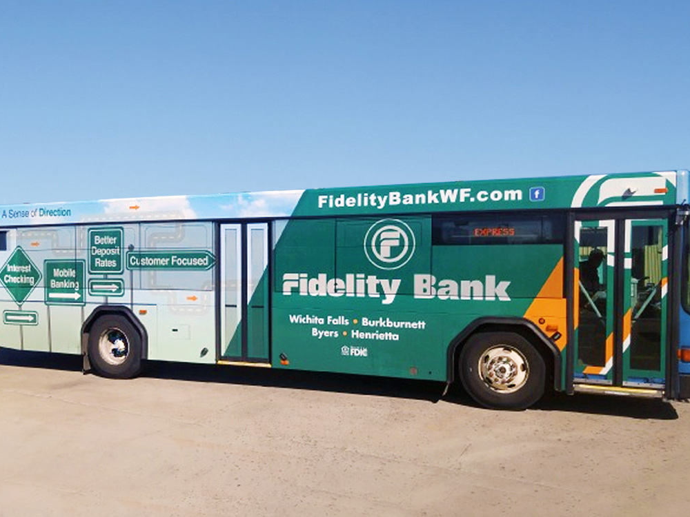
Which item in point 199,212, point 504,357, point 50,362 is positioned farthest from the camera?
point 50,362

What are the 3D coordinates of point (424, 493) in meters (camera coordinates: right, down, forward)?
(0.62, 1.84, 4.78)

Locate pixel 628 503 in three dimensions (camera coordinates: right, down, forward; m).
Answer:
(2.13, 1.85, 4.60)

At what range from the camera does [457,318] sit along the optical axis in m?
7.53

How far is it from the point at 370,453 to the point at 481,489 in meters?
1.24

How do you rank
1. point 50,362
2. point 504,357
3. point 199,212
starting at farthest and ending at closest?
point 50,362, point 199,212, point 504,357

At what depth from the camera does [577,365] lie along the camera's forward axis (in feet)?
23.2

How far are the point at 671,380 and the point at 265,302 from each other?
5.05m

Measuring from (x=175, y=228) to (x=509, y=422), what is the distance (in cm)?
535

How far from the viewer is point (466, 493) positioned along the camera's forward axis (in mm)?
4811

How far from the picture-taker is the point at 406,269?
7.78 meters

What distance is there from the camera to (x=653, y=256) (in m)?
6.83

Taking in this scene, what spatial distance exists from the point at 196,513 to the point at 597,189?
540cm

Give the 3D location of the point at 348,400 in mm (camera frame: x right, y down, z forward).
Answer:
(40, 1874, 8031)

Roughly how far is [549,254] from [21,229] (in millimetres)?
8325

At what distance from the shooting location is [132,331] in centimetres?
940

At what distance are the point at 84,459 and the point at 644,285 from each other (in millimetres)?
6056

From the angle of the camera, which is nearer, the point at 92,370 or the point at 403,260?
the point at 403,260

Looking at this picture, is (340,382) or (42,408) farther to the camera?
(340,382)

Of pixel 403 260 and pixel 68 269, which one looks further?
pixel 68 269

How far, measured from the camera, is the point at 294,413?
733 centimetres

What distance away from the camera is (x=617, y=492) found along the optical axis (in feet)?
15.8

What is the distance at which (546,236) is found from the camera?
7174 millimetres
